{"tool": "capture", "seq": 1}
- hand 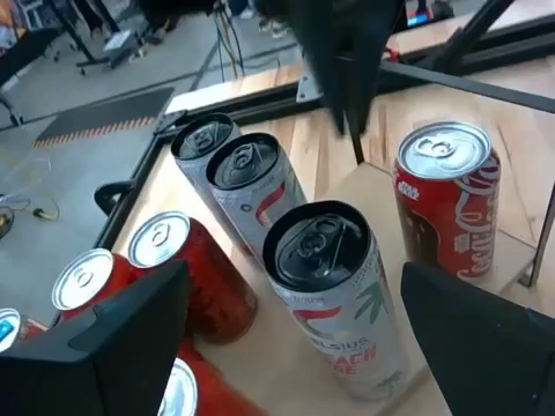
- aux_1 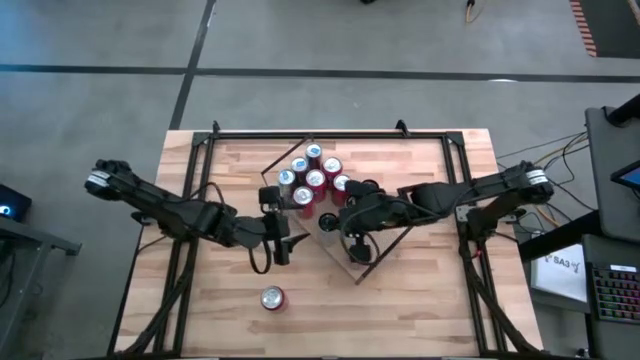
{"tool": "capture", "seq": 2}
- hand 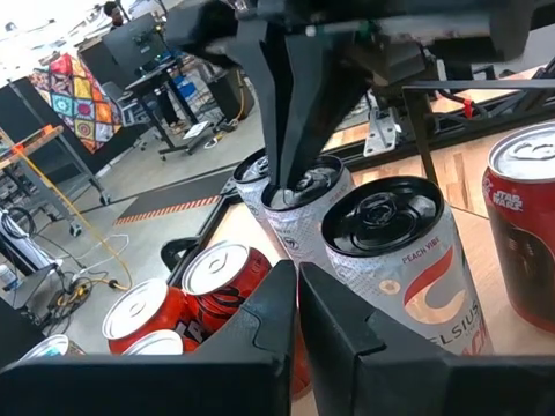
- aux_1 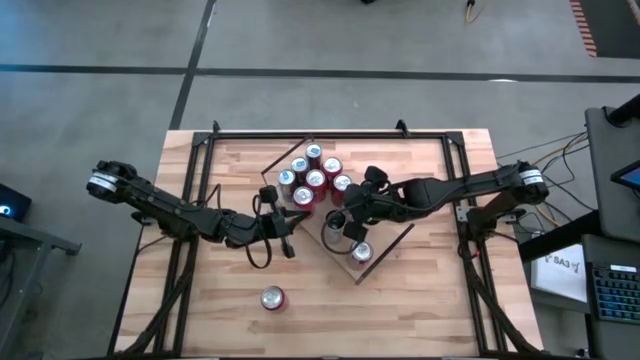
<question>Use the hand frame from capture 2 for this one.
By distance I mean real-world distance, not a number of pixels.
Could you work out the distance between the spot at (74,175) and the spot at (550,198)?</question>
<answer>about 490.2 cm</answer>
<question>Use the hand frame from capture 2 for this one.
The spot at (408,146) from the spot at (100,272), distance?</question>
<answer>about 284.7 cm</answer>
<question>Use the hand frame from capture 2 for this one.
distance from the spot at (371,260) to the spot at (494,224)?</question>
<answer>about 11.9 cm</answer>
